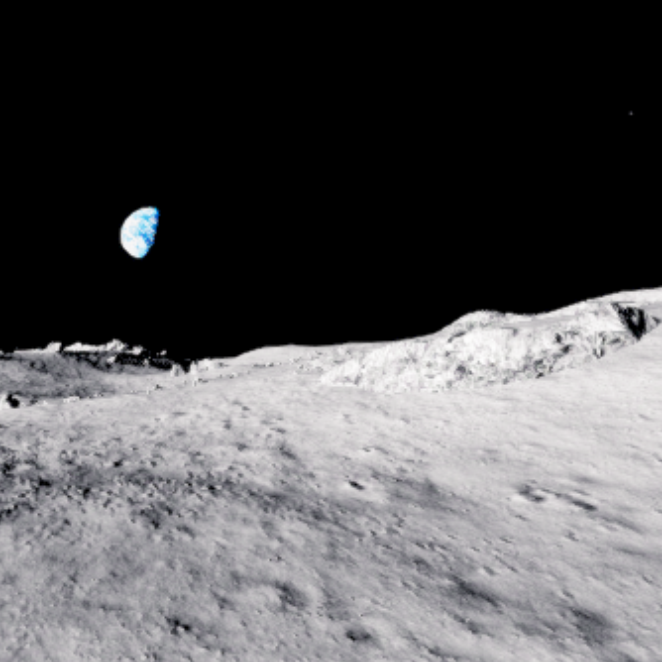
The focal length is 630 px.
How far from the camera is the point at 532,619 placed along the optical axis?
11.5 m

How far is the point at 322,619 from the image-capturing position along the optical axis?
11106mm

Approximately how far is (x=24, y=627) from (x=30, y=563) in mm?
2664

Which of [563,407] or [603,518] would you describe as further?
[563,407]

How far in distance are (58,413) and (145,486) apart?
2205 centimetres

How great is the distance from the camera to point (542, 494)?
1739cm

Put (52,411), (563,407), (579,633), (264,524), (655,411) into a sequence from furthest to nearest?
(52,411) > (563,407) > (655,411) > (264,524) > (579,633)

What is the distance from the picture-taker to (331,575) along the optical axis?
41.7 ft

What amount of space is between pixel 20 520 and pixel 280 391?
20.9m

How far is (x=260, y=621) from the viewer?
35.7 feet

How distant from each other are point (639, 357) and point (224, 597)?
75.0ft

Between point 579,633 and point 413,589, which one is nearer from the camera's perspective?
point 579,633

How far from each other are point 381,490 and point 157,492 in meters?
6.15

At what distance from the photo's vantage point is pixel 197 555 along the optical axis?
13.4 meters

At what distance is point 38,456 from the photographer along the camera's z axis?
75.4 ft

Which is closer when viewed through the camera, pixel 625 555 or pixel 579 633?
pixel 579 633

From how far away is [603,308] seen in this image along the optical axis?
103ft

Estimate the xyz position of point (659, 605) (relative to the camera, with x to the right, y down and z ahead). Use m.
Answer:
(5.48, 4.63, 12.10)

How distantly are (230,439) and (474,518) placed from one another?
11888mm

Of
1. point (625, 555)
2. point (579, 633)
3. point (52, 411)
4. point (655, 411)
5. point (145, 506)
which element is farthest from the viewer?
point (52, 411)

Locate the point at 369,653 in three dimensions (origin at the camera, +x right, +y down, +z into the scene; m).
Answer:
(0.49, 4.80, 10.18)

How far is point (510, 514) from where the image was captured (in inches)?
639

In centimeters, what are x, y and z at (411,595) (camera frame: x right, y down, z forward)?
(133, 467, 1207)
